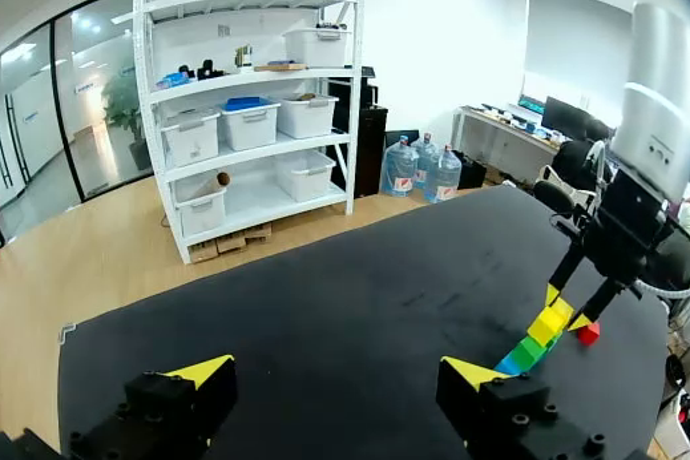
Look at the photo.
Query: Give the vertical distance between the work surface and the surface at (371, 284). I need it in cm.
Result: Roughly 0.0 cm.
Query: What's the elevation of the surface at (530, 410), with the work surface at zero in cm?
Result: Roughly 22.1 cm.
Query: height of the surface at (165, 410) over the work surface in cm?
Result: Roughly 21.3 cm.
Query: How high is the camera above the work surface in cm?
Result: Roughly 28.7 cm.
